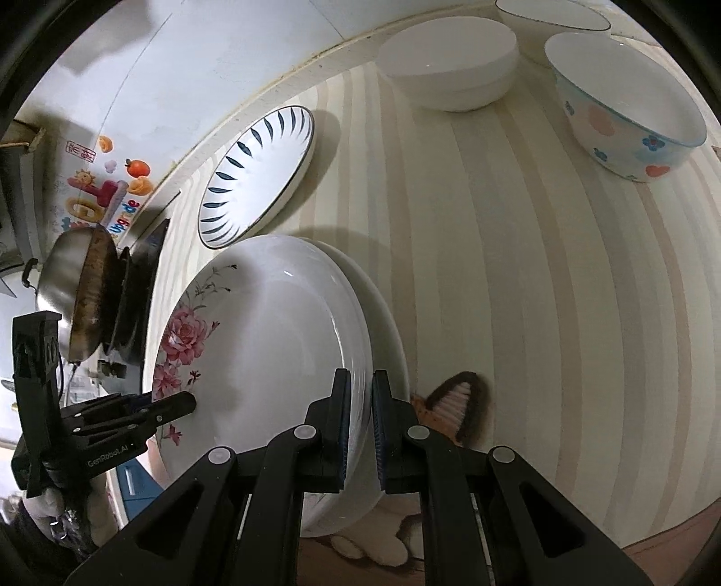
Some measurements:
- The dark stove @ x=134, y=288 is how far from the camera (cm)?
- 42 cm
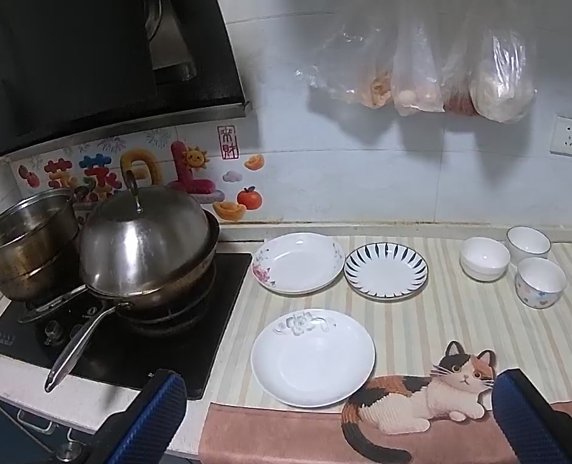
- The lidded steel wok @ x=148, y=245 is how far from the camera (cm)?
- 64 cm
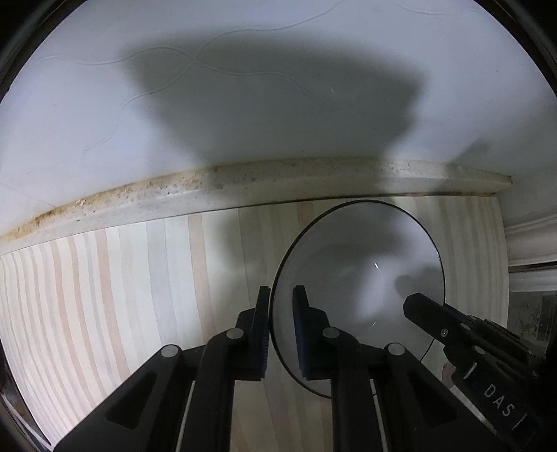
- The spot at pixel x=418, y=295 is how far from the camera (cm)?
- 12 cm
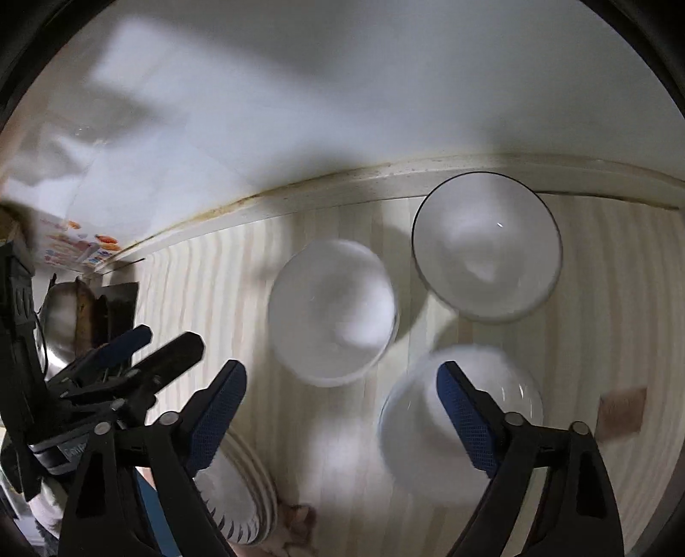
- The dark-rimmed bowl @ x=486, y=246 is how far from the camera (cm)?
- 22 cm
